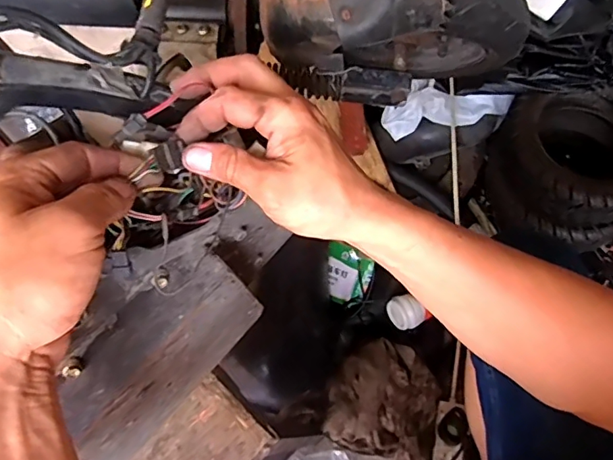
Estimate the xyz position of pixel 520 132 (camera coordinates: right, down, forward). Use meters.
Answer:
(0.329, -0.150, 0.740)

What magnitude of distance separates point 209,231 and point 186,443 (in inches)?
9.61

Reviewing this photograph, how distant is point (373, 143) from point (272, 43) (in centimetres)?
40.5

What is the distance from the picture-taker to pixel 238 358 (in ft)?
2.220

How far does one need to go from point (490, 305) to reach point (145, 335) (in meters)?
0.240

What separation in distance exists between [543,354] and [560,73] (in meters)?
0.522

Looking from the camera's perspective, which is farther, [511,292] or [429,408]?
[429,408]

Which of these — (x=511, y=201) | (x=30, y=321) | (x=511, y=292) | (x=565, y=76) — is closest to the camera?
(x=30, y=321)

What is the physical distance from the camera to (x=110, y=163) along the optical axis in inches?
12.46

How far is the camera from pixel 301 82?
20.94 inches

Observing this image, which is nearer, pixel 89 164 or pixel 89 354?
pixel 89 164

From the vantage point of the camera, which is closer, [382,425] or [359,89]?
[359,89]

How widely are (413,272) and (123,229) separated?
19.2 centimetres

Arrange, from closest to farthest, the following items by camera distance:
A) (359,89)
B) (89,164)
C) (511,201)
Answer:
1. (89,164)
2. (359,89)
3. (511,201)

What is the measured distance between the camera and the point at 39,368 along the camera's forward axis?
25.5 centimetres

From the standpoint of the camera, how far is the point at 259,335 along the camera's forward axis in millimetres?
686

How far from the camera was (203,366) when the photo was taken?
1.449 ft

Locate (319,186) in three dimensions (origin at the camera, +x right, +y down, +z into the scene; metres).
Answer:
(0.009, -0.028, 0.324)

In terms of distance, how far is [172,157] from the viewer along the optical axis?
337 mm

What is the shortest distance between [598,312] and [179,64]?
429mm

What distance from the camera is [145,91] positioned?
1.163 feet

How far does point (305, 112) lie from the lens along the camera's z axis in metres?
0.327

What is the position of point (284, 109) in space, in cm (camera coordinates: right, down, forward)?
(-1.3, -7.7, 32.7)
